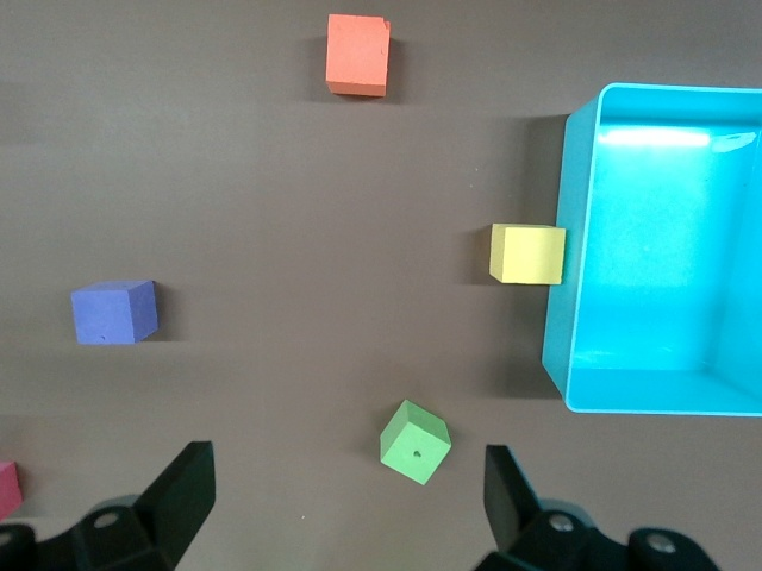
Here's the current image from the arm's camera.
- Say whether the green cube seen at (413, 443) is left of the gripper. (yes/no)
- no
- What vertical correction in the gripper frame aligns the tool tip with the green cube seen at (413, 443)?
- down 16.2 cm
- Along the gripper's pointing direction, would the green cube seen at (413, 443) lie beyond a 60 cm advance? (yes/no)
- no
